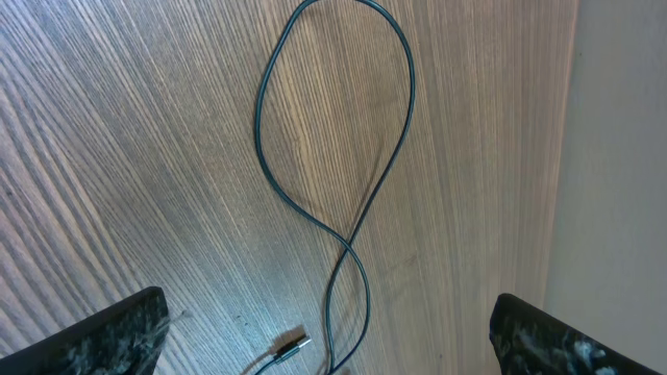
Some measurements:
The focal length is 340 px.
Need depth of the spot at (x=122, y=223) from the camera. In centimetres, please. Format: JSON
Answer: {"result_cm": 19.4}
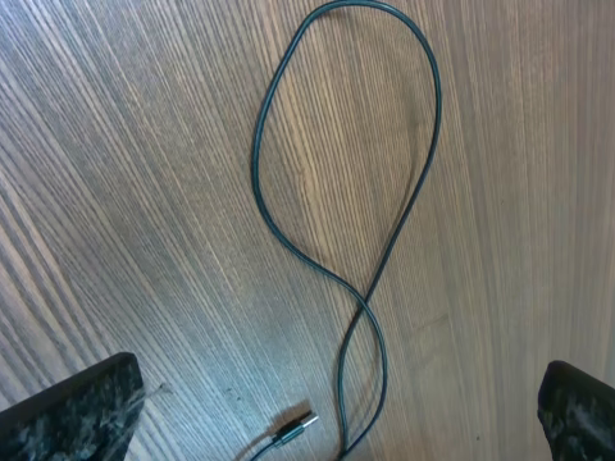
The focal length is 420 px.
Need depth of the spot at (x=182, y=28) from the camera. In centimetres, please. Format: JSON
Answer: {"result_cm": 19.2}
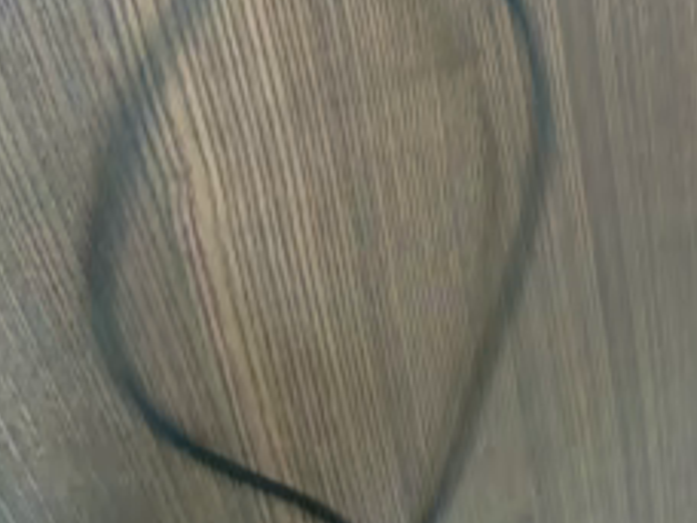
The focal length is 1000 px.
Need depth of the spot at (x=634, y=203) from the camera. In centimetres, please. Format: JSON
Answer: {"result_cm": 34.1}
